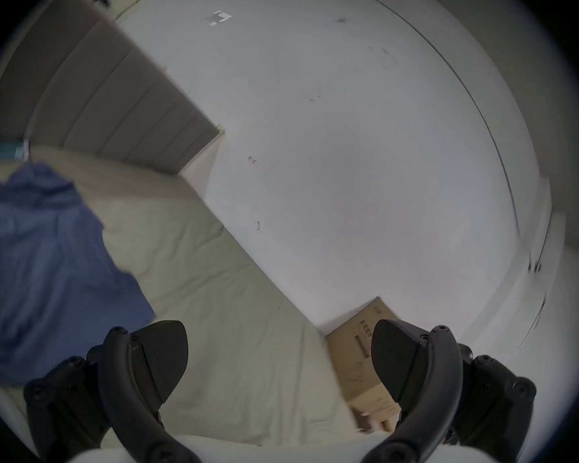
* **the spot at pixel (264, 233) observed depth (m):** 1.124
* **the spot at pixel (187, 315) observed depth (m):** 0.391
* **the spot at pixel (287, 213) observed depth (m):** 1.113
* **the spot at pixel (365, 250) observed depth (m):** 1.166
